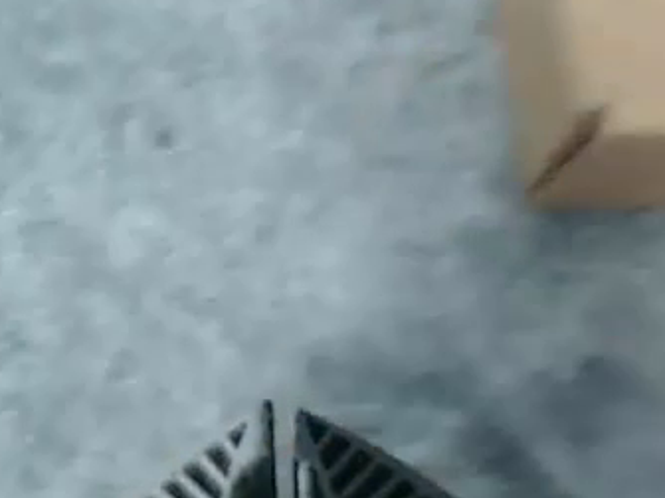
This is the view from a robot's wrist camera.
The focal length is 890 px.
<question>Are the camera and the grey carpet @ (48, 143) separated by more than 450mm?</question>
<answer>no</answer>
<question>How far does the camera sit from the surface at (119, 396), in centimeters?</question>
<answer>17.3cm, roughly.</answer>
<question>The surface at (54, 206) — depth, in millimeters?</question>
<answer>Close to 187mm.</answer>
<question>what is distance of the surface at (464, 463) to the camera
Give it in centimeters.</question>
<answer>Its depth is about 17.1cm.</answer>
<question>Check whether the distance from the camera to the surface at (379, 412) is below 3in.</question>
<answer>no</answer>
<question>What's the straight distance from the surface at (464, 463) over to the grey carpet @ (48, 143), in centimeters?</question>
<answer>Looks like 10.8cm.</answer>
